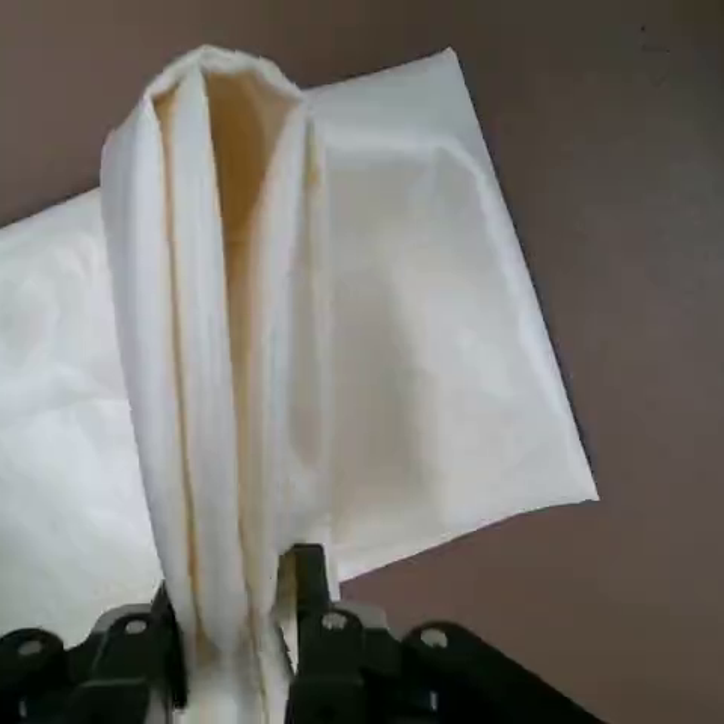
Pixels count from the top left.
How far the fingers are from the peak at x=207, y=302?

Around 81 millimeters

